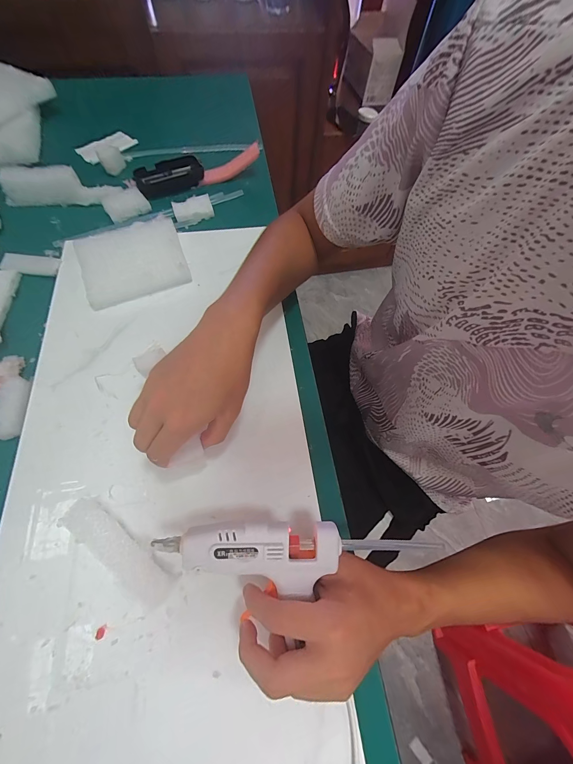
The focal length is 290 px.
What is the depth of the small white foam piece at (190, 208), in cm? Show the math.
Opposite edges: (174, 216), (212, 205)
Real span ≈ 6.3 cm
Apparent span = √((212 - 174)² + (216 - 205)²) = 40 px
Depth = focal length · real span / apparent span = 290 · 6.3 / 40 = 45.7 cm
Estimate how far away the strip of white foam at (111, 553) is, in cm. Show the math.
Opposite edges: (73, 504), (166, 598)
Real span ≈ 11.7 cm
Apparent span = √((166 - 73)² + (598 - 504)²) = 132 px
Depth = focal length · real span / apparent span = 290 · 11.7 / 132 = 25.7 cm
